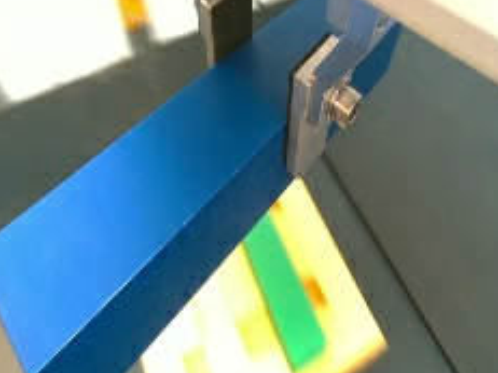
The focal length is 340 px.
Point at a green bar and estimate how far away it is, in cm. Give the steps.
Pixel: (296, 326)
Edges: (266, 299), (299, 285)
Apparent size = √((299 - 266)² + (299 - 285)²) = 36 px
Physical size ≈ 3.6 cm
Depth = focal length · physical size / apparent size = 340 · 3.6 / 36 = 34.0 cm
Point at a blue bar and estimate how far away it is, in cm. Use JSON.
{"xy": [85, 281], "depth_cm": 8.7}
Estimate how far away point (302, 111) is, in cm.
10.8
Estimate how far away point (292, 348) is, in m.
0.317
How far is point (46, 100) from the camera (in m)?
0.387
